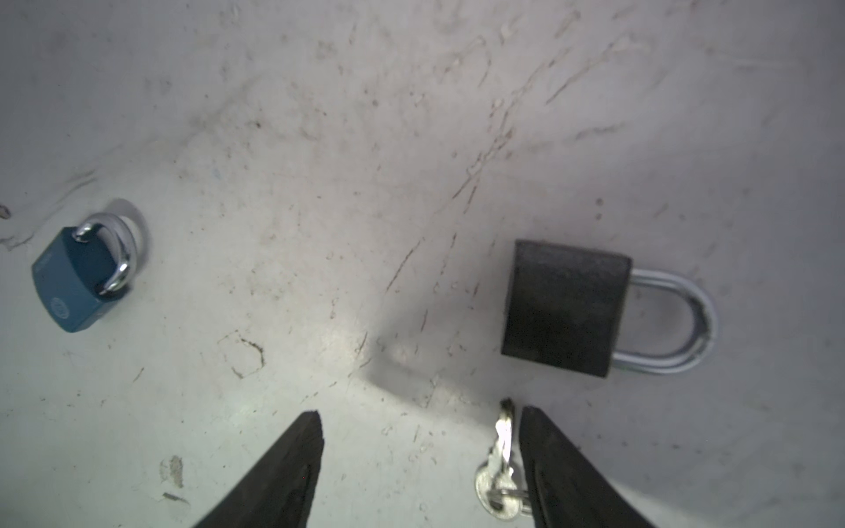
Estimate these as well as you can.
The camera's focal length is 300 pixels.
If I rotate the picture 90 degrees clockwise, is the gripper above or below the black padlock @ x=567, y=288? Above
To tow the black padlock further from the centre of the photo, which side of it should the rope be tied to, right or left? Right
